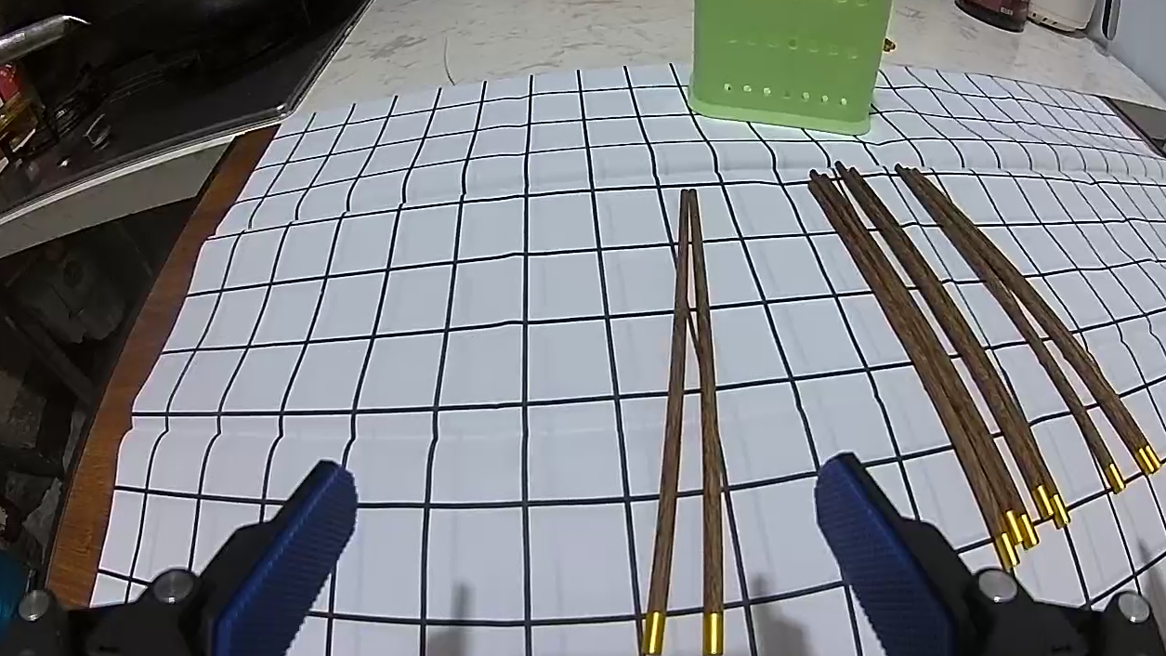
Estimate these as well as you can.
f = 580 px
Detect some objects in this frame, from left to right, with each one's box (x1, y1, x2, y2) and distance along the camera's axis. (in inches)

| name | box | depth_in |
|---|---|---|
| brown wooden chopstick | [641, 190, 693, 655] | 6.9 |
| brown wooden chopstick | [685, 190, 724, 656] | 8.7 |
| brown wooden chopstick | [809, 171, 1018, 569] | 8.1 |

